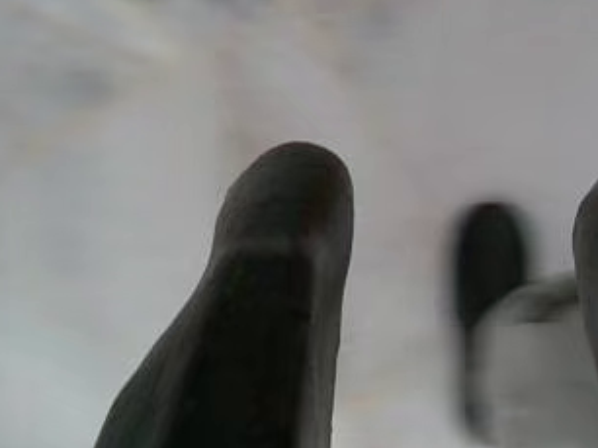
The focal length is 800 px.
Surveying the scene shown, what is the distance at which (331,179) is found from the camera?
0.322ft

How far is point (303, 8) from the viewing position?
623mm

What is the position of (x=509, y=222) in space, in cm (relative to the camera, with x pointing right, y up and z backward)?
(16.8, 0.1, -61.2)

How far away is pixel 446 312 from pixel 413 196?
0.10 metres

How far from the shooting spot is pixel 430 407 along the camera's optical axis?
629mm

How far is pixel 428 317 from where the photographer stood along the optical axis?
0.63m

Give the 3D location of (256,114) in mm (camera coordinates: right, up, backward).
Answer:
(-32, 88, -632)

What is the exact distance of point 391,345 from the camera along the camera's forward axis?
63.0 cm

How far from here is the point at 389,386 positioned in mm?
632

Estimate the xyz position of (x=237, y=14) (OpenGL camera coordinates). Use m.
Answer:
(-0.048, 0.167, -0.629)

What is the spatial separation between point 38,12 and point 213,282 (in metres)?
0.64

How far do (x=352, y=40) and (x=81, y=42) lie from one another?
21.7cm

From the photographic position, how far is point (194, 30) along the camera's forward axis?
634 mm

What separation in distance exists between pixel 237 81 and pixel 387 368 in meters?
0.26

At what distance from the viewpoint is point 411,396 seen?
2.069 ft

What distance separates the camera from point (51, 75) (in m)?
0.65
